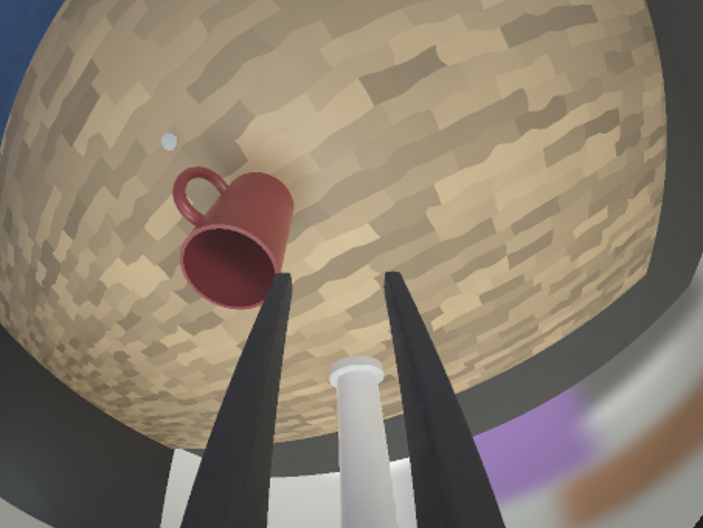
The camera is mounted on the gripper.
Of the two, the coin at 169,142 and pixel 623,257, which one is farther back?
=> Pixel 623,257.
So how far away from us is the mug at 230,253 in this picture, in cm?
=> 24.0 centimeters.
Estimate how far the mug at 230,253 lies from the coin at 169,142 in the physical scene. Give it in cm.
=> 12.7 centimeters.
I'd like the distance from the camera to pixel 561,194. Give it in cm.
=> 27.5 centimeters.
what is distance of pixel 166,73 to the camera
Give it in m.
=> 0.169 meters.
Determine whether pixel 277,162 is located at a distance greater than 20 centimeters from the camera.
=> Yes.
